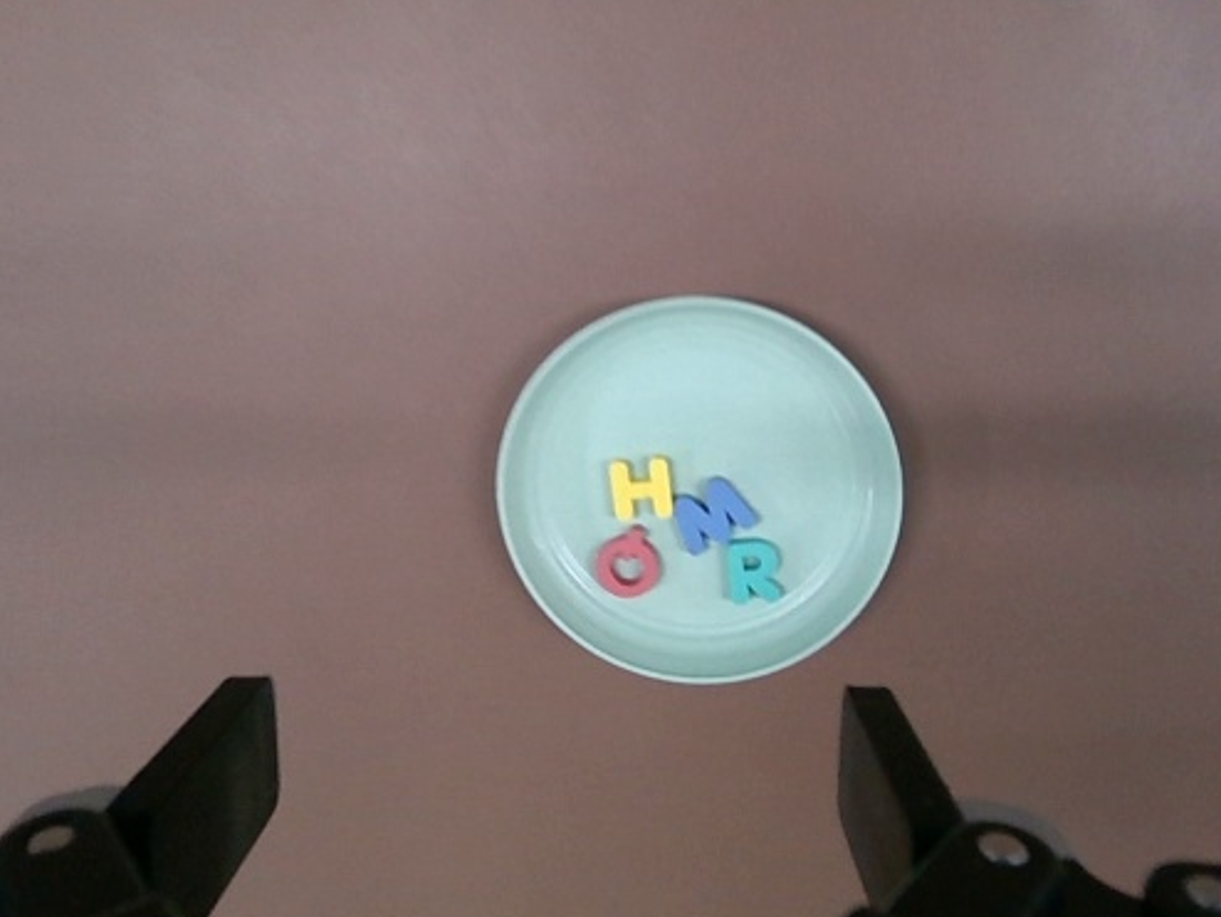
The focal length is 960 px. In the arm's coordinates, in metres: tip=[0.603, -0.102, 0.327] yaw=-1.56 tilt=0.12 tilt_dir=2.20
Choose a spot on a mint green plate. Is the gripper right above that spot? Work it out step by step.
Mint green plate: pixel (725, 386)
Spot straight below the gripper: (664, 392)
Gap right in the picture ≈ 0.031 m
Gap up in the picture ≈ 0.003 m
Picture right, in the arm's axes = (cos(yaw), sin(yaw)) = (cos(-1.56), sin(-1.56)) = (0.011, -1.000)
Picture up, in the arm's axes = (-sin(yaw), cos(yaw)) = (1.000, 0.011)
Move = gap right * picture right + gap up * picture up = 0.031 * (0.011, -1.000) + 0.003 * (1.000, 0.011) = (0.003, -0.031) m
Goal = tip + move = (0.603, -0.102) + (0.003, -0.031) = (0.606, -0.133) m
Length of the move = sqrt(0.003^2 + (-0.031)^2) = 0.031 m
Lined up (within 0.02 m)? 0.031 >= 0.02, so no
